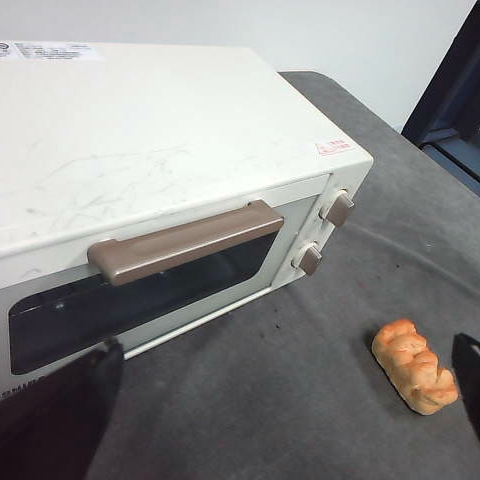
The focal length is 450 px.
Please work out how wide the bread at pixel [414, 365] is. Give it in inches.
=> around 2.3 inches
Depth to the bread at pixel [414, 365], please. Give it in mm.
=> around 488 millimeters
